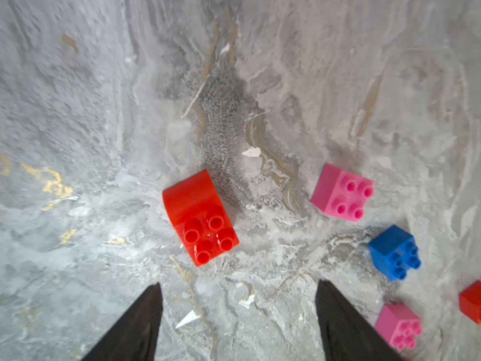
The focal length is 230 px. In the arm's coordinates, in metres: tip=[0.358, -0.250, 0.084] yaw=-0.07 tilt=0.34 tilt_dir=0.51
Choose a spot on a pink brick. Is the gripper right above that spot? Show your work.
Pink brick: pixel (342, 192)
Where the gripper would land: (218, 233)
Offset right in the image ≈ 0.087 m
Offset up in the image ≈ 0.014 m
Image right, in the arm's axes = (cos(yaw), sin(yaw)) = (cos(-0.07), sin(-0.07)) = (0.998, -0.070)
Image up, in the arm's axes = (-sin(yaw), cos(yaw)) = (0.070, 0.998)
Move = offset right × image right + offset up × image up = 0.087 × (0.998, -0.070) + 0.014 × (0.070, 0.998) = (0.088, 0.008) m
Goal = tip + move = (0.358, -0.250) + (0.088, 0.008) = (0.446, -0.242) m
Length of the move = √(0.088² + 0.008²) = 0.088 m
Lined up (within 0.02 m)? 0.088 ≥ 0.02, so no
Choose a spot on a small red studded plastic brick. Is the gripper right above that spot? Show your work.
Small red studded plastic brick: pixel (195, 207)
Where the gripper would land: (218, 233)
Offset right in the image ≈ -0.013 m
Offset up in the image ≈ 0.016 m
Image right, in the arm's axes = (cos(yaw), sin(yaw)) = (cos(-0.07), sin(-0.07)) = (0.998, -0.070)
Image up, in the arm's axes = (-sin(yaw), cos(yaw)) = (0.070, 0.998)
Move = offset right × image right + offset up × image up = -0.013 × (0.998, -0.070) + 0.016 × (0.070, 0.998) = (-0.012, 0.017) m
Goal = tip + move = (0.358, -0.250) + (-0.012, 0.017) = (0.346, -0.233) m
Length of the move = √((-0.012)² + 0.017²) = 0.021 m
Lined up (within 0.02 m)? 0.021 ≥ 0.02, so no
